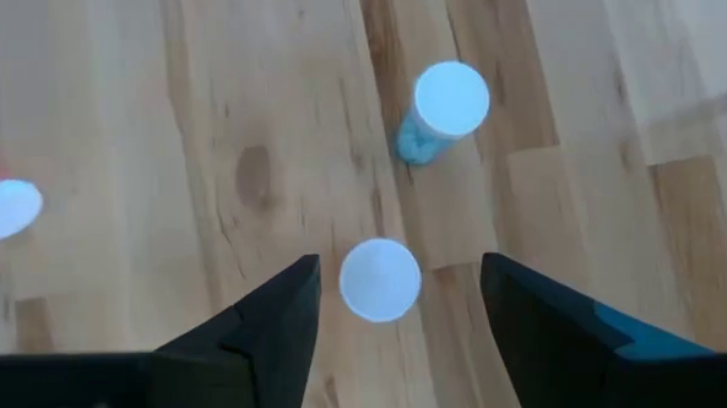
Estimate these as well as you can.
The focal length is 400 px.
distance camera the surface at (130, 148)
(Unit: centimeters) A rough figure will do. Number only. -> 19
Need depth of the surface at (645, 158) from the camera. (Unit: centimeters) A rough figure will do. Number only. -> 21
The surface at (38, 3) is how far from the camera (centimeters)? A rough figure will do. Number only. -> 19
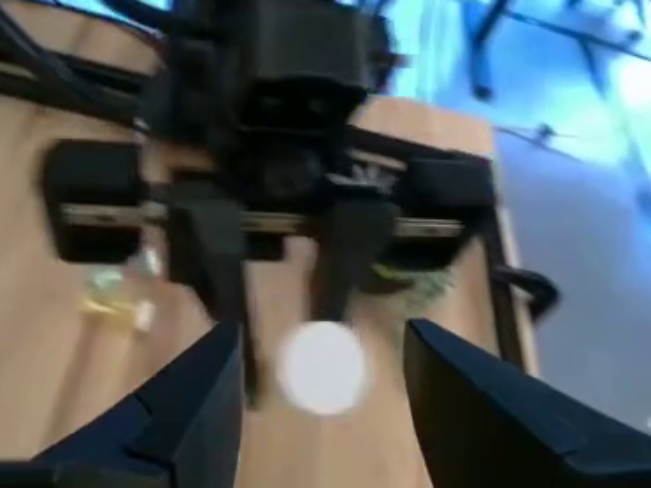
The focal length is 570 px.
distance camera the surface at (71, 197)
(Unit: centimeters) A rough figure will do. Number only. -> 21
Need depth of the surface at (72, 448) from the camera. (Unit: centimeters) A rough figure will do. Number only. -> 6
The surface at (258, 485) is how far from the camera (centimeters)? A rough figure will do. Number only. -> 46
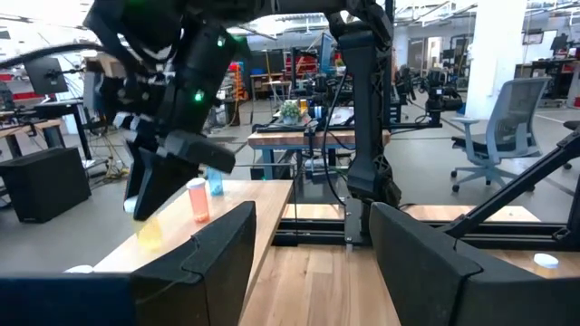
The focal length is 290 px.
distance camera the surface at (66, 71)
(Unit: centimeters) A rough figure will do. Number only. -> 349
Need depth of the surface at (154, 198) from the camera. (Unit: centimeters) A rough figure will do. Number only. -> 27
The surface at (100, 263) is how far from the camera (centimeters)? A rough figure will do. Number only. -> 35
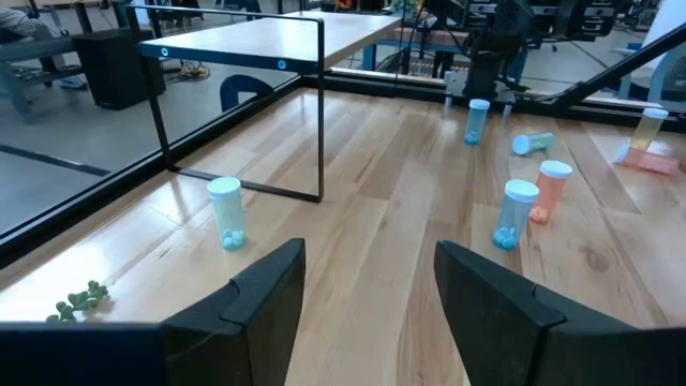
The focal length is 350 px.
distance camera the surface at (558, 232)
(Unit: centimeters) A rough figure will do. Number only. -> 34
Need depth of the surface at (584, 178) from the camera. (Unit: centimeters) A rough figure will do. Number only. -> 43
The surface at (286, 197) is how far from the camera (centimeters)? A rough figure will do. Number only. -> 37
